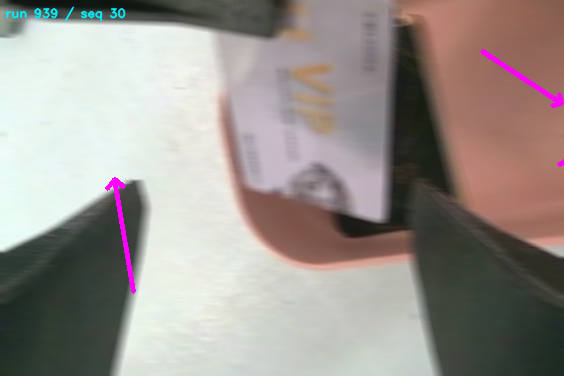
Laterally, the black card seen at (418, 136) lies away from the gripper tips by 2.4 inches right.
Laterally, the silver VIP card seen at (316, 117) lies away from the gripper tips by 0.5 inches right.
